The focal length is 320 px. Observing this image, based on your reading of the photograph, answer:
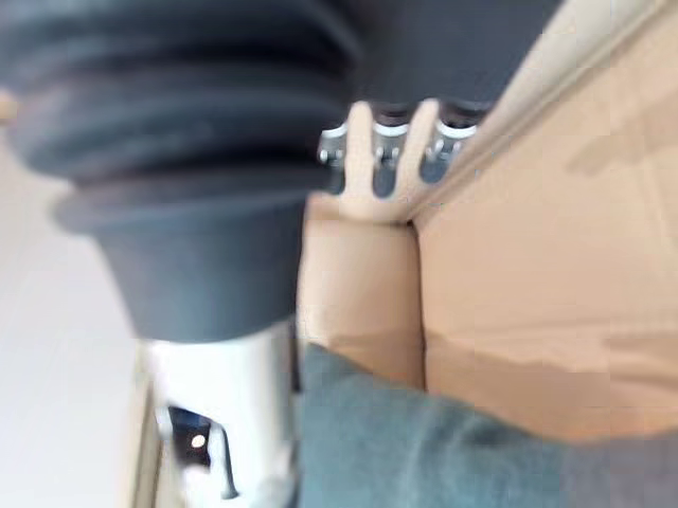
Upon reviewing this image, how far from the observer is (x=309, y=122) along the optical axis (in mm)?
51

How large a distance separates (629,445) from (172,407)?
139 millimetres

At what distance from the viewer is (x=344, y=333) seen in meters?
0.417

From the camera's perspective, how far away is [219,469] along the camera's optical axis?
7.6 cm

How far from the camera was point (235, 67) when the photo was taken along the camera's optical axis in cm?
4.1

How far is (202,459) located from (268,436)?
0.016 metres

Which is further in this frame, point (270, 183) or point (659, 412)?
point (659, 412)

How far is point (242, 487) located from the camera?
0.257 ft

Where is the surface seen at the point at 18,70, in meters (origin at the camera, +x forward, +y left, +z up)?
(0.039, 0.039, 0.025)

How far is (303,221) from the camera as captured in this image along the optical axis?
0.061 meters

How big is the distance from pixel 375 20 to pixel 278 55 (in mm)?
17

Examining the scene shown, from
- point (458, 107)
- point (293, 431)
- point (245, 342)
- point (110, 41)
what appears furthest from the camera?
point (458, 107)

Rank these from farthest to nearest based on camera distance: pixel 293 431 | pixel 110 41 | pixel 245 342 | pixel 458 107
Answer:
pixel 458 107, pixel 293 431, pixel 245 342, pixel 110 41

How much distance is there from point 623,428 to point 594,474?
0.363 ft

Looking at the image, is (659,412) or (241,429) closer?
(241,429)

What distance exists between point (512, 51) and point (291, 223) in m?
0.061

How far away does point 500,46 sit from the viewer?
6.5 cm

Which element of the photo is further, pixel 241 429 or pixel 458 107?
pixel 458 107

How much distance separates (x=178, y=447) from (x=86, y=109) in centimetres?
7.0

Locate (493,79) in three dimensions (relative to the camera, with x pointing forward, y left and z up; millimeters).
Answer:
(80, -41, 47)

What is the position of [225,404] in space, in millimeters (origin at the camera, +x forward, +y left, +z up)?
(65, 21, -29)

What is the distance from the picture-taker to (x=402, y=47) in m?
0.057

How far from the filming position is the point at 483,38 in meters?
0.062
